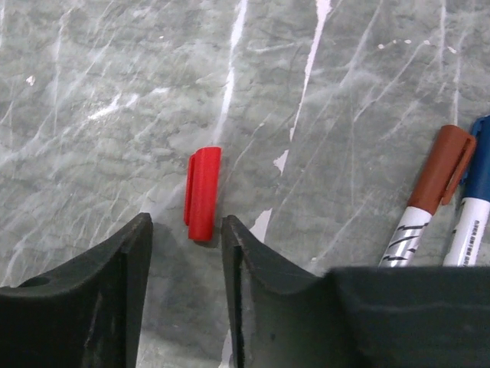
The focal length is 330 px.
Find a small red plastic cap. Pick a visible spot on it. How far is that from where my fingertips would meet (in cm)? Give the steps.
Where the fingertips would meet: pixel (186, 224), depth: about 14.9 cm
Small red plastic cap: pixel (204, 168), depth: about 14.8 cm
Ahead = object depth - fingertip depth = 14.8 - 14.9 = -0.1 cm
Right of the fingertips: about 0.8 cm
Down from the fingertips: about -2.5 cm
Distance = sqrt(ahead^2 + right^2 + down^2) = sqrt((-0.1)^2 + 0.8^2 + (-2.5)^2) = 2.6 cm
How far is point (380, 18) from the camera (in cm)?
16.4
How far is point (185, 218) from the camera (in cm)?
15.3
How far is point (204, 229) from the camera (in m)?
0.15
